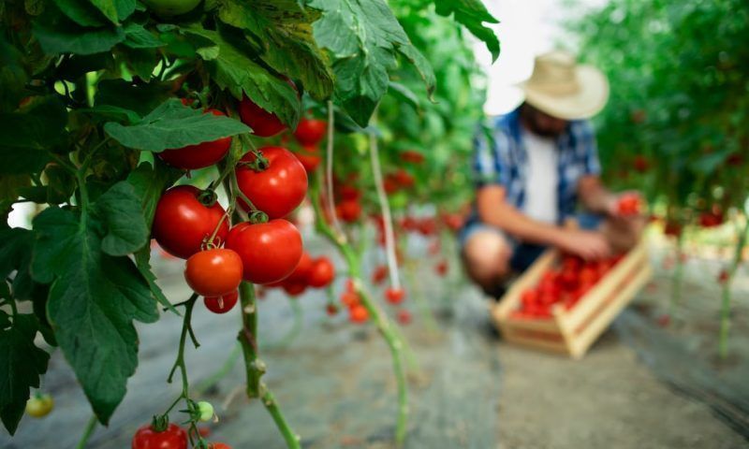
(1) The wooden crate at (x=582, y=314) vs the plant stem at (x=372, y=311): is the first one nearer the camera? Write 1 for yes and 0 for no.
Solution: 0
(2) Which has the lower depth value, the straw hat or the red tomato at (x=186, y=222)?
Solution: the red tomato
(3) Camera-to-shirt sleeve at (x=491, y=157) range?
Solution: about 7.1 ft
